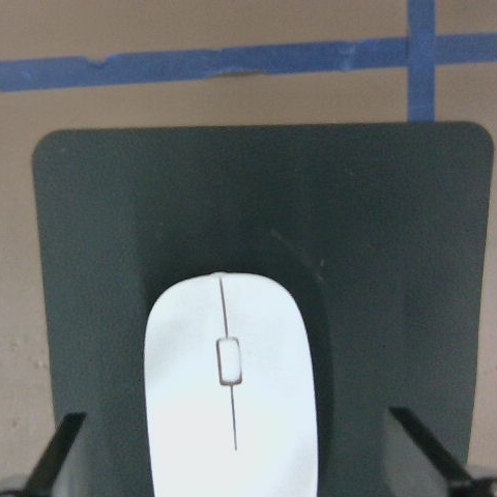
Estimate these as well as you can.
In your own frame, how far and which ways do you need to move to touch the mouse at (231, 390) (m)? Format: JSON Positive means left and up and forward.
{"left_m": 0.000, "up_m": 0.009, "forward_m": 0.003}
